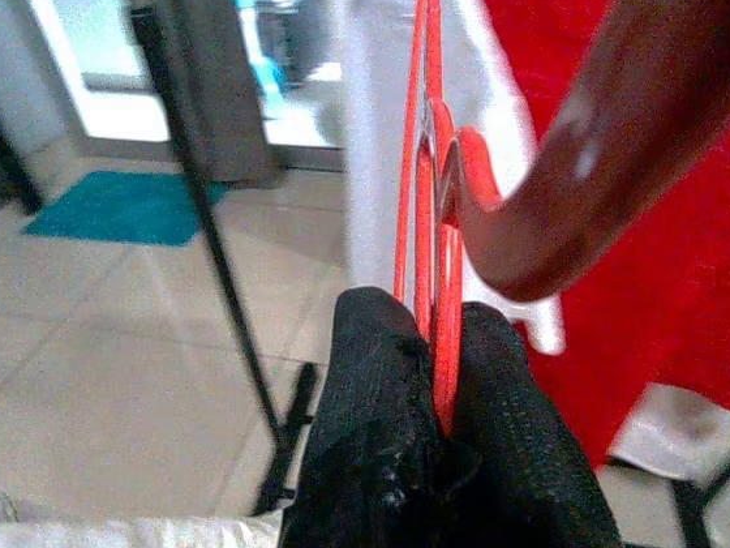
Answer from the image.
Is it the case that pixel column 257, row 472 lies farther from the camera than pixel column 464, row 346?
yes

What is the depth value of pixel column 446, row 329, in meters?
0.071

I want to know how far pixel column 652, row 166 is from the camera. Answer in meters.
0.048

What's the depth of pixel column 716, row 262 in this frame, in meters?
0.369

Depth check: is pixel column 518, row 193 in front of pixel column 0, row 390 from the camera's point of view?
yes

